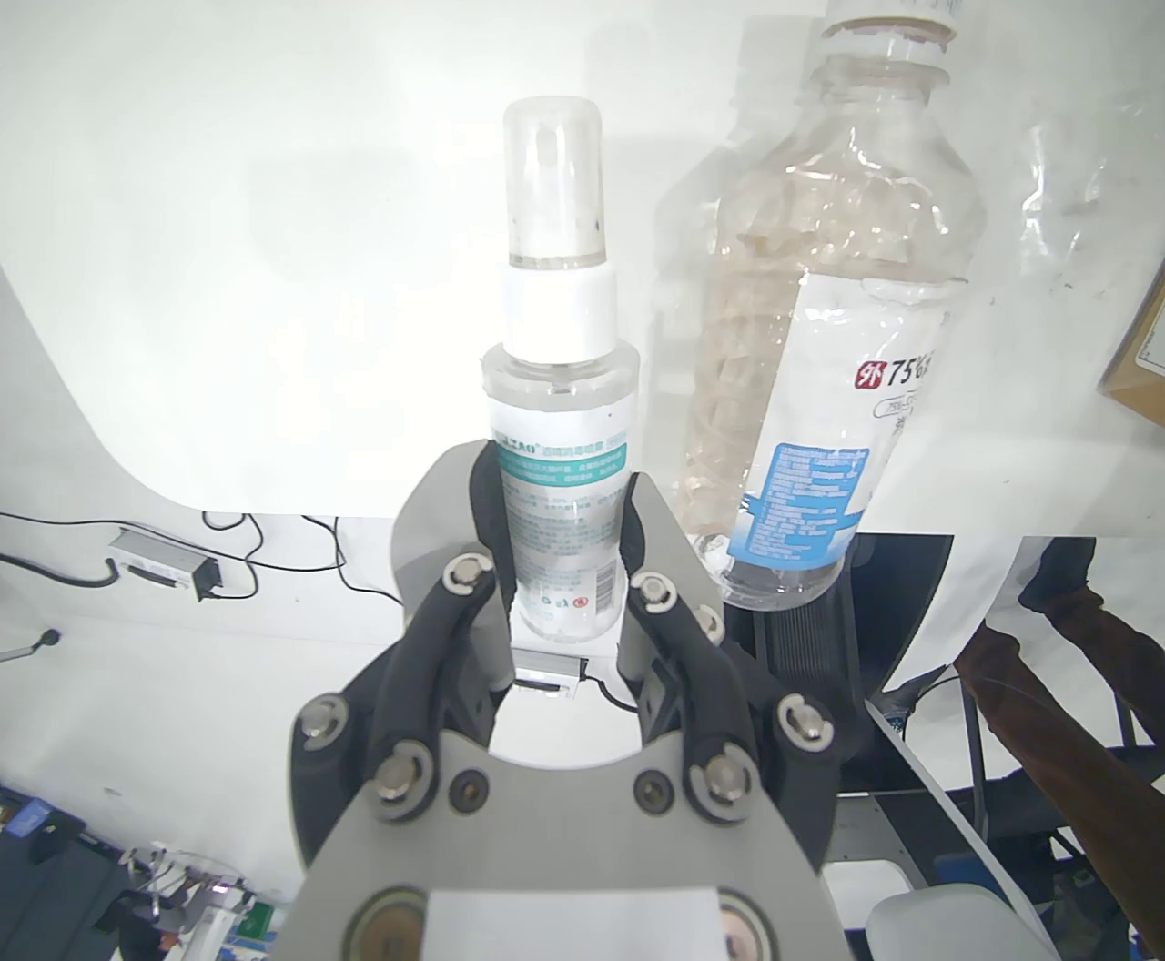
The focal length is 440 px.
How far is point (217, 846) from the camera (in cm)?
272.3
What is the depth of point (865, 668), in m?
0.723
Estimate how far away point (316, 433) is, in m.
0.204
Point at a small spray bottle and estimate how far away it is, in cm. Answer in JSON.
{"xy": [560, 375], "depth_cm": 9.9}
